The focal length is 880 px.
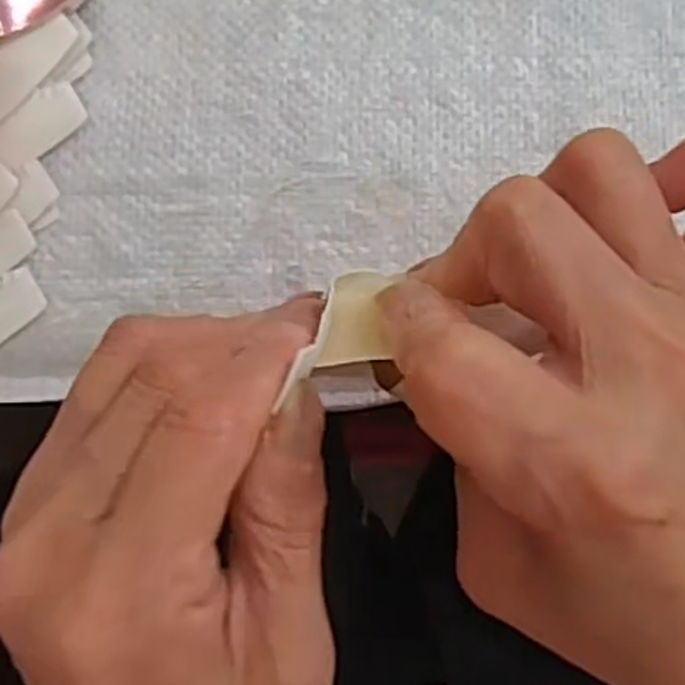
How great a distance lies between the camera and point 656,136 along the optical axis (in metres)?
0.281

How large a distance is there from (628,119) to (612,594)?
0.165m

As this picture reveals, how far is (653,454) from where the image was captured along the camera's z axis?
0.161m

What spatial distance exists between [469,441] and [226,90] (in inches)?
6.15

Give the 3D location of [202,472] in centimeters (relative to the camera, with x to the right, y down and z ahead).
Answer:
(-2.5, 2.2, 16.5)

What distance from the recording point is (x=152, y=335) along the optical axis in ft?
0.623

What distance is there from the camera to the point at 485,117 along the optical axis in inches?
10.81

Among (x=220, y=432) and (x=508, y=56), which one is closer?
(x=220, y=432)

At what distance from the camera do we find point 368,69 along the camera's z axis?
0.891 ft

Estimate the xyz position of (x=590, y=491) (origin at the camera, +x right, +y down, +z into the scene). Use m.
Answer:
(0.042, 0.024, 0.157)

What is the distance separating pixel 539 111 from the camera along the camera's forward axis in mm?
276

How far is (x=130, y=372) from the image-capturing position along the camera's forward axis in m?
0.186

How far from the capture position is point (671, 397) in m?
0.165

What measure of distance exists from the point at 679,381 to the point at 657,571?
3.4 cm

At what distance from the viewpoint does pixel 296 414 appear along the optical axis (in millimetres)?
180

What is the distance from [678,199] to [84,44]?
0.582ft

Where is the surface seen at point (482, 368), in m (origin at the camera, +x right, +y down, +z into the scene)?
(0.024, 0.003, 0.156)

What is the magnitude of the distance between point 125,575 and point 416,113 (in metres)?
0.171

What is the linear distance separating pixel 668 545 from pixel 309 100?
0.545 ft
